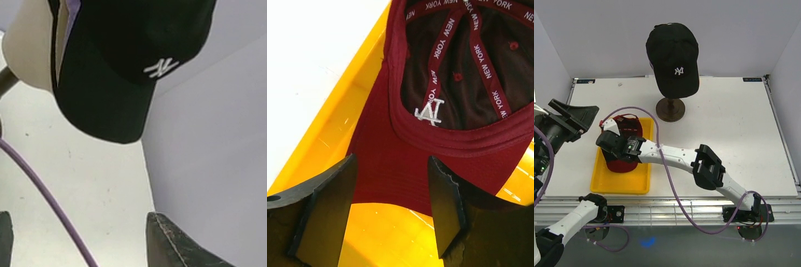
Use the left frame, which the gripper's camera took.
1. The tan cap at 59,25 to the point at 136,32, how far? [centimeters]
8.8 centimeters
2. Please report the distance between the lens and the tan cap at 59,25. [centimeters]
46.1 centimeters
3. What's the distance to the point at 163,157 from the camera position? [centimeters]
116.7 centimeters
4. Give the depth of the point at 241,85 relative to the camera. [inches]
42.5 inches
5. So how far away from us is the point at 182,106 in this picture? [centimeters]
117.8 centimeters
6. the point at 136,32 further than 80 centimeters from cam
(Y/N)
N
